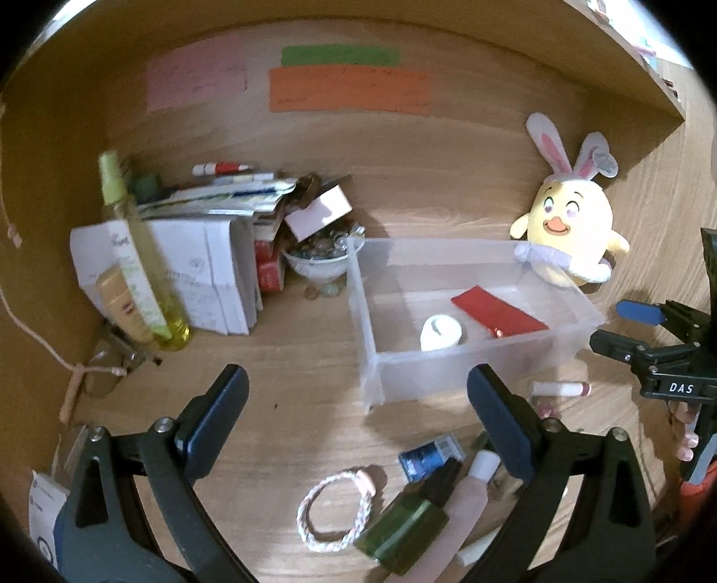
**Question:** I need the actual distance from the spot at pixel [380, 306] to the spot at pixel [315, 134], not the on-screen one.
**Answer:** 235 mm.

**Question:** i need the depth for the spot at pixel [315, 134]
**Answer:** 311 mm.

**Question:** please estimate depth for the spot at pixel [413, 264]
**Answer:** 322 mm.

